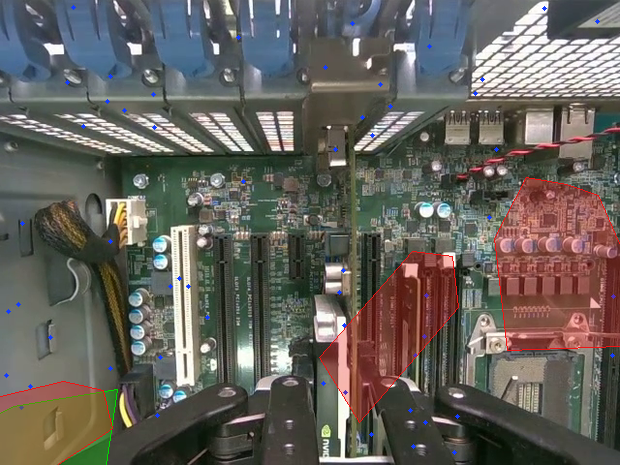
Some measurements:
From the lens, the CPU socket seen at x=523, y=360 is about 8.7 inches away.
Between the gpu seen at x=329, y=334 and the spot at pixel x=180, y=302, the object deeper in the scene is the spot at pixel x=180, y=302.
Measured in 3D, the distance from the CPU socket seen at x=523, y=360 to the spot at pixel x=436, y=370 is 2.0 inches.
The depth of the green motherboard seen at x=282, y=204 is 8.3 inches.
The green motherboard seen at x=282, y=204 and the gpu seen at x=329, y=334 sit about 3.7 inches from each other.
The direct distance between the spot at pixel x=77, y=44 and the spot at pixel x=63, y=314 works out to 4.9 inches.
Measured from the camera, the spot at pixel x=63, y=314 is 6.6 inches away.
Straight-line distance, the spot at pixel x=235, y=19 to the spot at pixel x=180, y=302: 5.8 inches.
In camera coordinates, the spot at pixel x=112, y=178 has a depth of 8.2 inches.
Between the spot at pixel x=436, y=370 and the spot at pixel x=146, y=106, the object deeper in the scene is the spot at pixel x=436, y=370.
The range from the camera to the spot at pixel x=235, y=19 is 3.7 inches.
